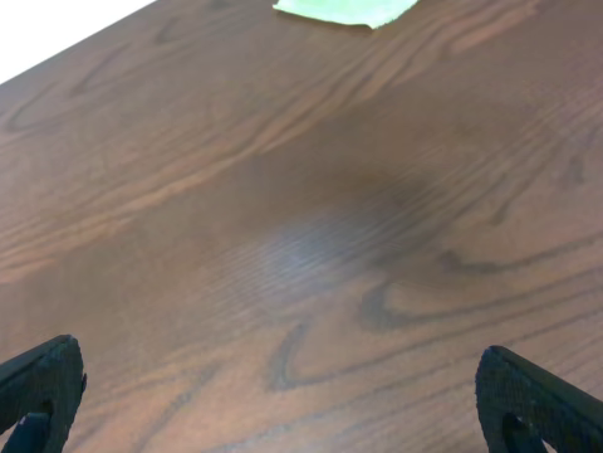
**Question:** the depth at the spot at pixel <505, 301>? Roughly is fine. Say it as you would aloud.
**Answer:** three hundred seventeen millimetres

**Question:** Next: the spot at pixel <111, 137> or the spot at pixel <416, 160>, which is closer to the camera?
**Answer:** the spot at pixel <416, 160>

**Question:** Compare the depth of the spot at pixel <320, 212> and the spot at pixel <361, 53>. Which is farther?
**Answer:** the spot at pixel <361, 53>

